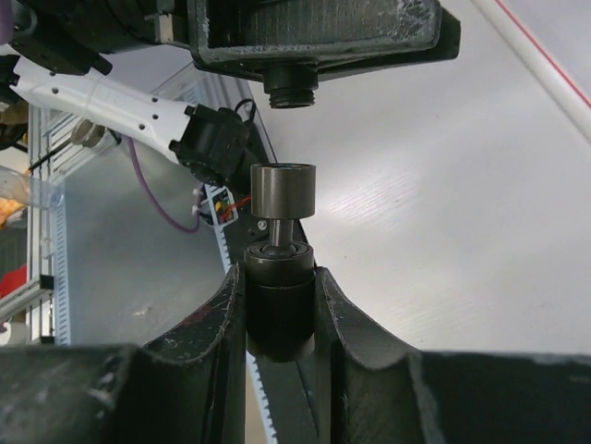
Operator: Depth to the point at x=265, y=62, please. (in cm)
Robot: The camera is 13.3 cm from the point at x=265, y=62.
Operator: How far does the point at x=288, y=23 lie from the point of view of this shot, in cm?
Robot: 12.7 cm.
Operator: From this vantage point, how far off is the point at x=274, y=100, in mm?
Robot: Maybe 150 mm.
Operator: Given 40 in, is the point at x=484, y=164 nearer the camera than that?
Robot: yes
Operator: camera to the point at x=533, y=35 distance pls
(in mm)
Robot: Looks like 403 mm.
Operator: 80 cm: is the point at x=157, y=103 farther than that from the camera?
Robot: no
